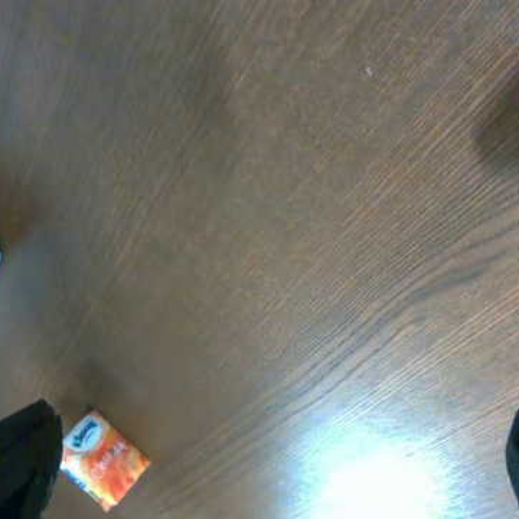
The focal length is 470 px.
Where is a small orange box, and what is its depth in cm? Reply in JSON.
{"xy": [105, 463], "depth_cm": 43.0}
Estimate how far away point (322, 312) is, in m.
0.304
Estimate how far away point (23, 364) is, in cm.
47.3
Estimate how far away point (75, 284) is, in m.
0.389
